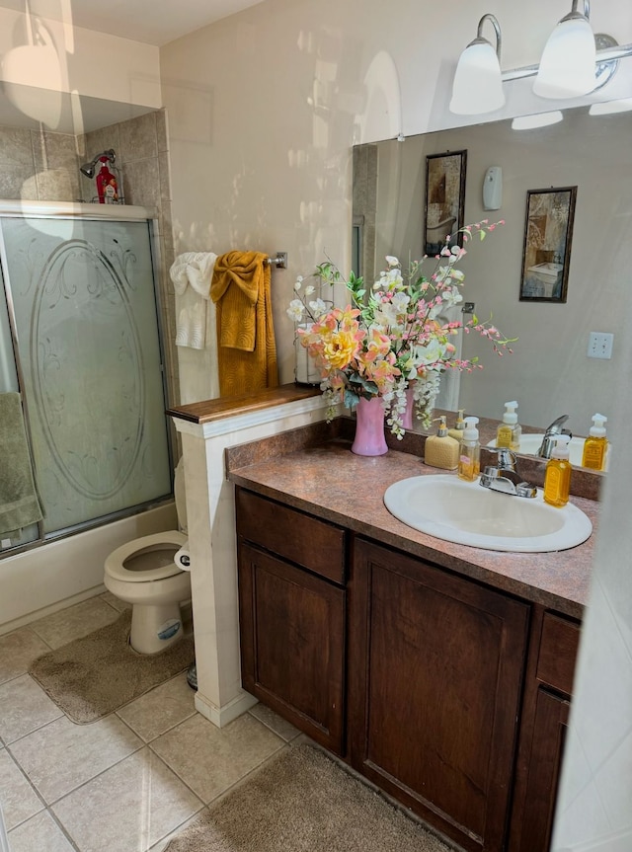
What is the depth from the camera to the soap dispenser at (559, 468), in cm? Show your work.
Opposite edges: (563, 437), (556, 507)
Actual span across the line of sight ~ 17.7 cm
Span in the image = sqrt((563 - 556)**2 + (507 - 437)**2) = 70 px
Focal length ~ 610 px
Distance = focal length * actual span / span in the image = 610 * 17.7 / 70 = 154.2 cm
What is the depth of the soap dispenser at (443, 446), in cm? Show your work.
Opposite edges: (444, 415), (440, 469)
Actual span across the line of sight ~ 15.8 cm
Span in the image = sqrt((444 - 440)**2 + (469 - 415)**2) = 54 px
Distance = focal length * actual span / span in the image = 610 * 15.8 / 54 = 178.5 cm
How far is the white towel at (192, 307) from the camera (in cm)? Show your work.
Opposite edges: (194, 252), (187, 348)
Actual span across the line of sight ~ 39.0 cm
Span in the image = sqrt((194 - 187)**2 + (348 - 252)**2) = 96 px
Distance = focal length * actual span / span in the image = 610 * 39.0 / 96 = 247.8 cm
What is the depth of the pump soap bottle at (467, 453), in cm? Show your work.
Opposite edges: (472, 417), (468, 481)
Actual span across the line of sight ~ 17.9 cm
Span in the image = sqrt((472 - 468)**2 + (481 - 417)**2) = 64 px
Distance = focal length * actual span / span in the image = 610 * 17.9 / 64 = 170.6 cm
